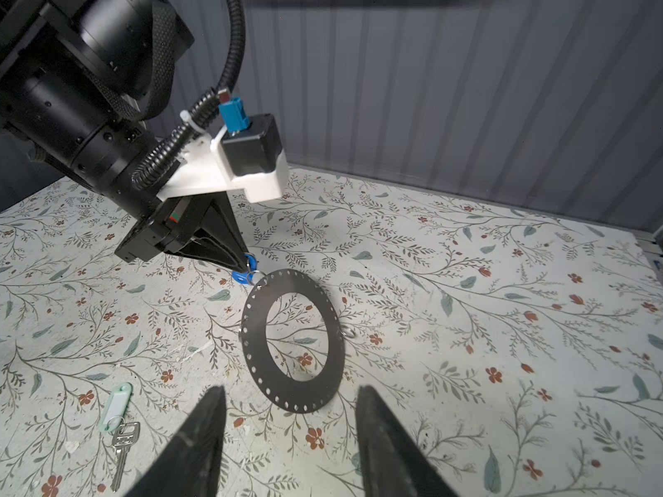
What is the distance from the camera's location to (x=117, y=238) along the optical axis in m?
0.45

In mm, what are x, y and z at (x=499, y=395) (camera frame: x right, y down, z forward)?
(173, 145, 327)

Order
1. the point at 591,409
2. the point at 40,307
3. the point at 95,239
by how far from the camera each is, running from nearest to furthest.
the point at 591,409 → the point at 40,307 → the point at 95,239

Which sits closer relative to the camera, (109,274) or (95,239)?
(109,274)

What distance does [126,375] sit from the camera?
0.30 m

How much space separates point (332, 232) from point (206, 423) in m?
0.43

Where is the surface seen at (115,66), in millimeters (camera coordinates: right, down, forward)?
(-137, -108, 157)

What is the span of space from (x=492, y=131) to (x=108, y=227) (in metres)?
0.71

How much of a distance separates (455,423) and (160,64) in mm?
388

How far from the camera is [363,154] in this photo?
2.022ft

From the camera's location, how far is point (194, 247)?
0.24 meters

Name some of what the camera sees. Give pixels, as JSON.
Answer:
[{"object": "blue-headed key", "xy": [243, 275]}]

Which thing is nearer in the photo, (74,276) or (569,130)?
(74,276)

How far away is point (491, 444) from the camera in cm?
29.5

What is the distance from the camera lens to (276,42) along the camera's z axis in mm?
524

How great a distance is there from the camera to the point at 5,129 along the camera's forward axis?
15.3cm

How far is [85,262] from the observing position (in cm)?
41.0

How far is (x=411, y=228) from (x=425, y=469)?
1.512 ft
